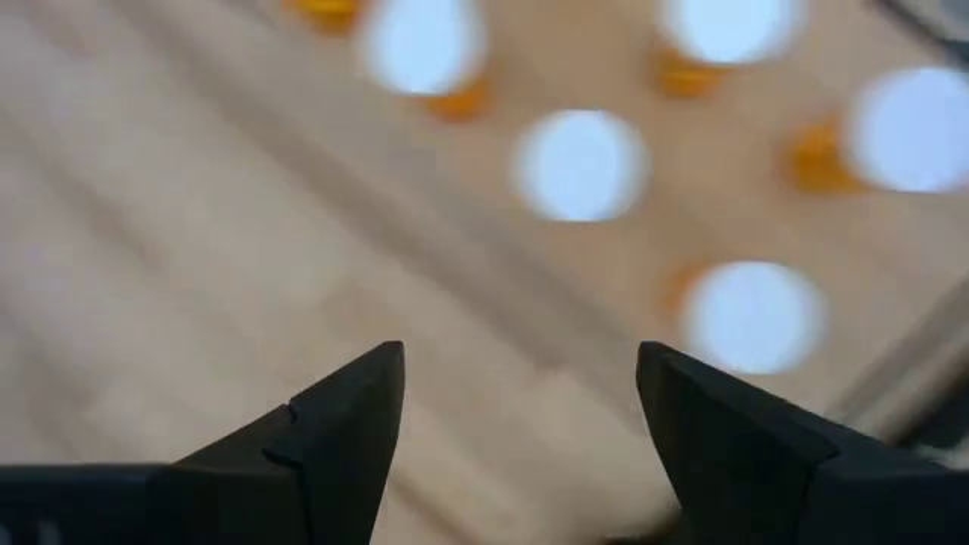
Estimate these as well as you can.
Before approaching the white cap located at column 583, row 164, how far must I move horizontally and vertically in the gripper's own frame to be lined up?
0.030 meters to the right and 0.029 meters up
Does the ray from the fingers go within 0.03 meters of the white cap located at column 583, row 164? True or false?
false
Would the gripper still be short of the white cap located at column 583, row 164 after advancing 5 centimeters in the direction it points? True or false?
true
